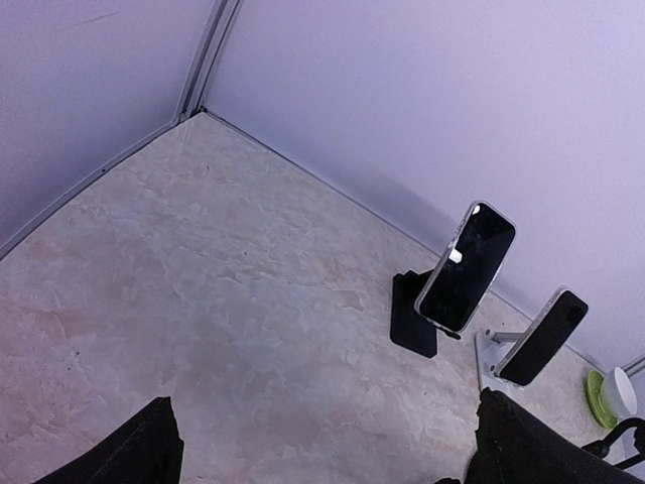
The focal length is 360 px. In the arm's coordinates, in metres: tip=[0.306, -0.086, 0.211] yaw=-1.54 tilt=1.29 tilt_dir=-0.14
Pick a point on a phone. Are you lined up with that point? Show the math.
Phone: at (467, 269)
Spot straight below the gripper: (197, 477)
Gap right in the image ≈ 0.236 m
Gap up in the image ≈ 0.219 m
Image right, in the arm's axes = (cos(yaw), sin(yaw)) = (cos(-1.54), sin(-1.54)) = (0.031, -1.000)
Image up, in the arm's axes = (-sin(yaw), cos(yaw)) = (1.000, 0.031)
Move = gap right × image right + gap up × image up = 0.236 × (0.031, -1.000) + 0.219 × (1.000, 0.031) = (0.226, -0.229) m
Target = tip + move = (0.306, -0.086) + (0.226, -0.229) = (0.532, -0.315) m
Distance to move = √(0.226² + (-0.229)²) = 0.322 m
Lined up (within 0.02 m)? 0.322 ≥ 0.02, so no
